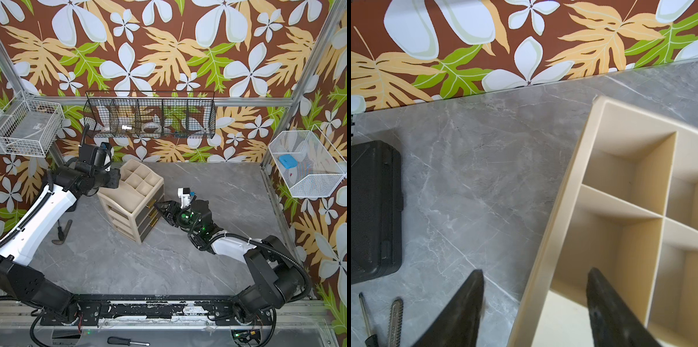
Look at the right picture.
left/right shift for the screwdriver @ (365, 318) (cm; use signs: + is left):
+28.7
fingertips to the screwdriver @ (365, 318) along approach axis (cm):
12.8
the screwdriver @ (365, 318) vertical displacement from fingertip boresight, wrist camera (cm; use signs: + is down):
+27.0
